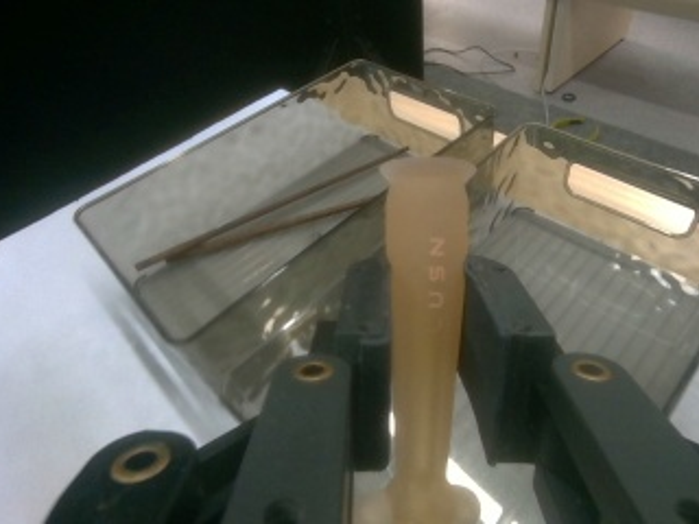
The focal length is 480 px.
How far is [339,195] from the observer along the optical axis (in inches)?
16.20

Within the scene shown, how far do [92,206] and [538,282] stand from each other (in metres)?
0.30

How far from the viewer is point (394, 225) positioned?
0.280 feet

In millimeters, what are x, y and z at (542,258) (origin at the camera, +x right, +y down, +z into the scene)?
(138, -2, 328)

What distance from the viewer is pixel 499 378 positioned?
0.07 m

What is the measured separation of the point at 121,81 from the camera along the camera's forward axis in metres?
0.84

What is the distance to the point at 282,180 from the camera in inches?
16.79

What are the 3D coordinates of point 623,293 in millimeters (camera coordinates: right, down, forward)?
(180, 21, 298)

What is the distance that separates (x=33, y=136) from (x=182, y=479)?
89.8 centimetres

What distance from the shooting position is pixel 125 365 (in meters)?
0.33

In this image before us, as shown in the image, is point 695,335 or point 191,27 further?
point 191,27

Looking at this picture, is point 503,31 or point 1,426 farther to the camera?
point 503,31

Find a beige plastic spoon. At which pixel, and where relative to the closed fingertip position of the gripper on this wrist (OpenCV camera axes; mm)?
(424, 247), offset (-4, -9, -30)

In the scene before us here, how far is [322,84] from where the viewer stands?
403mm

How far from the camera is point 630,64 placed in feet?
5.59

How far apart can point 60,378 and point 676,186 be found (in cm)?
40.9

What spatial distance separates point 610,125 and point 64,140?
1.50 m

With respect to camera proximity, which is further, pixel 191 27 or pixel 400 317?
pixel 191 27
